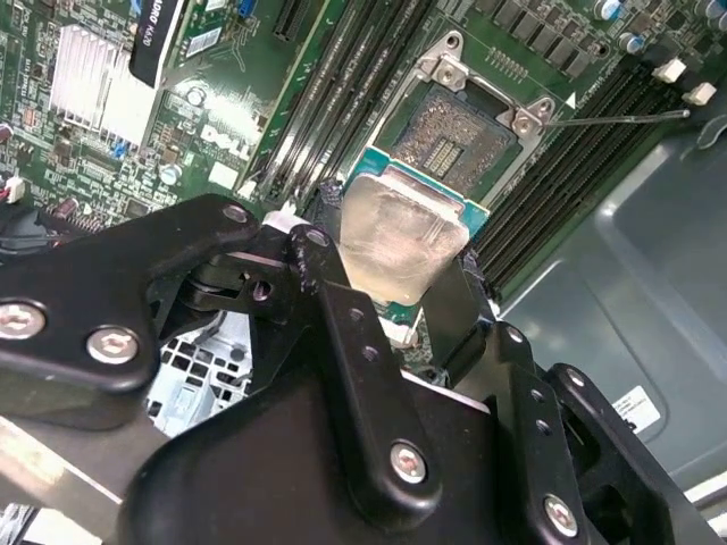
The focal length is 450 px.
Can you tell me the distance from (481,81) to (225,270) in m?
0.16

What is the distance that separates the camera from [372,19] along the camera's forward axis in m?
0.20

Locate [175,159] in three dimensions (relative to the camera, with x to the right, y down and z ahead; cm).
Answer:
(-9.7, -5.8, 23.4)

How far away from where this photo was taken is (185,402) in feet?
0.95

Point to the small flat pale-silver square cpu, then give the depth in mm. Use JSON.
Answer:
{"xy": [399, 226], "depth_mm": 143}

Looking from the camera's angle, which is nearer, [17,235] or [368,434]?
[368,434]

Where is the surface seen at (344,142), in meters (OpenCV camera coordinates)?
(-0.008, -0.065, 0.229)

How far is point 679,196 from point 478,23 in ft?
0.41

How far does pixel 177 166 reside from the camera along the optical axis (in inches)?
9.43

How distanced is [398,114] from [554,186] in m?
0.09

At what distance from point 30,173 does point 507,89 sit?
0.25 m

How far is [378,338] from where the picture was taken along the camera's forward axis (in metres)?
0.09

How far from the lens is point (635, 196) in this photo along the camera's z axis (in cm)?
23.5

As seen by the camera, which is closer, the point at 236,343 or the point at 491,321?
the point at 491,321

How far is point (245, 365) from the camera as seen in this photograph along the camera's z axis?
33.7 cm

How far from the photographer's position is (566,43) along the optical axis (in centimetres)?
20.0

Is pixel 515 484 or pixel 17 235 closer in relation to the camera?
pixel 515 484

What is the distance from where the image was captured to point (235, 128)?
0.747ft
